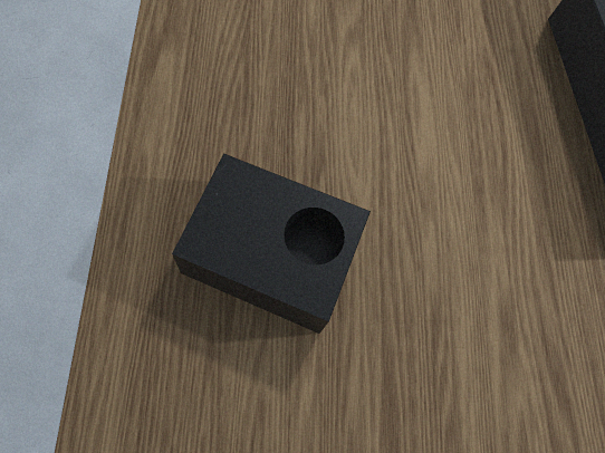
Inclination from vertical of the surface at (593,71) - 0°
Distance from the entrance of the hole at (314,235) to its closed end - 2.3cm
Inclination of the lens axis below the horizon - 70°
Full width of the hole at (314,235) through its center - 3.2cm
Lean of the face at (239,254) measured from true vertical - 90°
